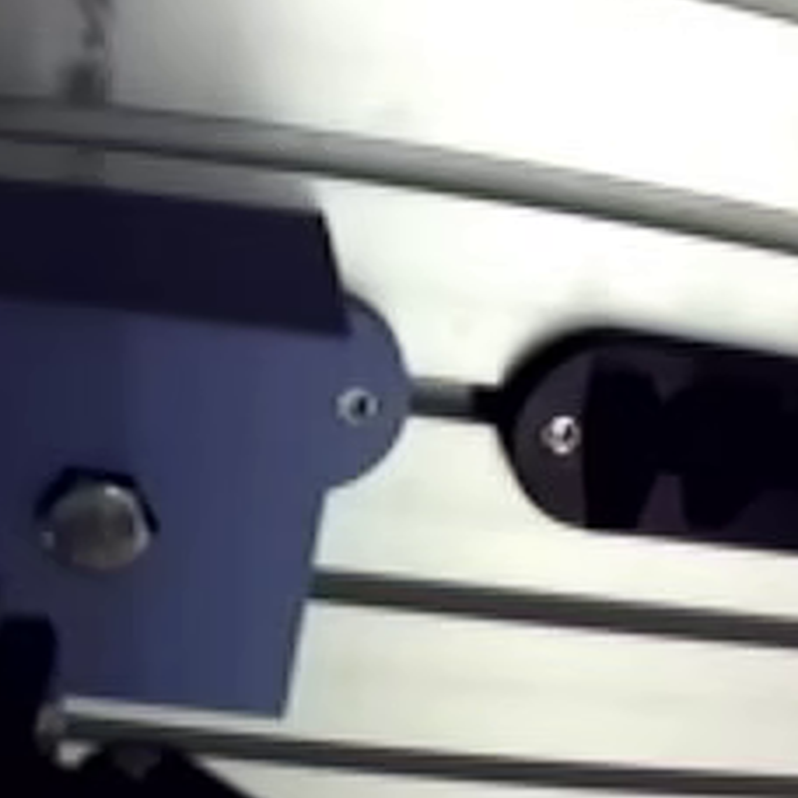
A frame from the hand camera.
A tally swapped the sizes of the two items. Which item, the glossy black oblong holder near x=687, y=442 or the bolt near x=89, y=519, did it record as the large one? The bolt
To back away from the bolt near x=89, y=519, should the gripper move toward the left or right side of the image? Right
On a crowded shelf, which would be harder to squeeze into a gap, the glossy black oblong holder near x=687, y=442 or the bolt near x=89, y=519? The glossy black oblong holder
